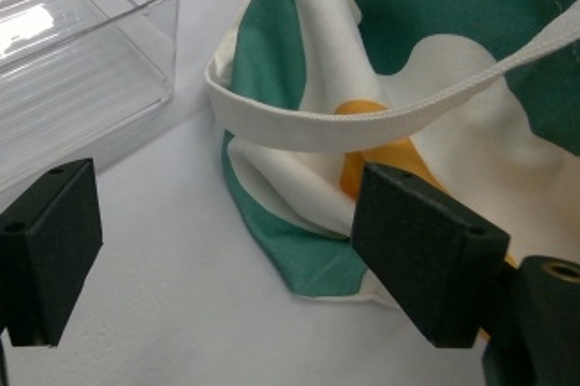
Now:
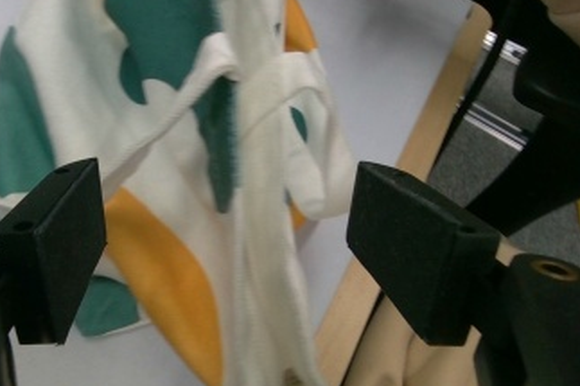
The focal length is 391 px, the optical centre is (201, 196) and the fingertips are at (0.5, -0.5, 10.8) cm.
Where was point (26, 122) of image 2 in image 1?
[269, 66]
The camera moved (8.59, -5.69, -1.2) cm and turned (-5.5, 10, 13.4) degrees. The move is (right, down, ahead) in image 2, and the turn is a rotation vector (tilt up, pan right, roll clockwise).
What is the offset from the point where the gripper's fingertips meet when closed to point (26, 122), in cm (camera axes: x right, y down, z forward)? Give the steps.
Same point in image 1: (269, 66)
Lens distortion: small
Without the rotation = (269, 66) rotated by (5.5, -10, -13.4) degrees = (165, 20)
Parallax in x = 165 - 26 = 139 px
Pixels from centre = 165 - 201 = -36 px
Depth = (focal length * move right - pixels from centre * move ahead) / parallax = (391 * 8.59 - (-36) * (-1.2)) / 139 = (3358.69 - 43.2) / 139 = 3315.49 / 139 = 23.9 cm
Right of the camera = (x - centre x) * depth / focal length = (26 - 201) * 23.9 / 391 = -10.7 cm
Down from the camera = (y - centre y) * depth / focal length = (122 - 196) * 23.9 / 391 = -4.5 cm
Offset = (right, down, depth) - fingertips = (-10.7, -4.5, 23.9) - (0.5, -0.5, 10.8) = (-11.2, -4.0, 13.1) cm
Between the fingers? no
